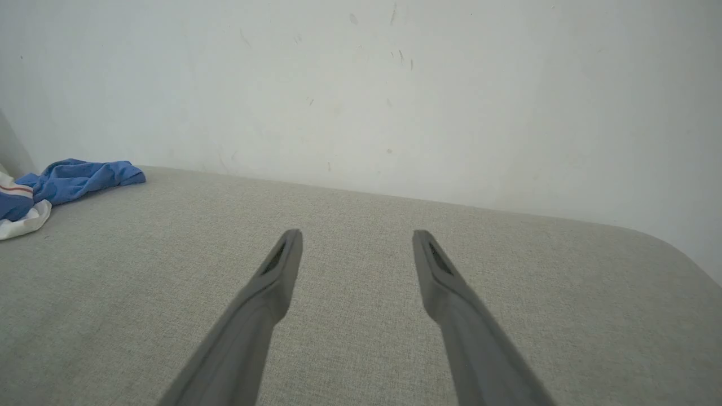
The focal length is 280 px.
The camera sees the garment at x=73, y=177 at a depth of 18 inches.
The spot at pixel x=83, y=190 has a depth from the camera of 17 inches.
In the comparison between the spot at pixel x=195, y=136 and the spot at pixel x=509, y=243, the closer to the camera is the spot at pixel x=509, y=243.
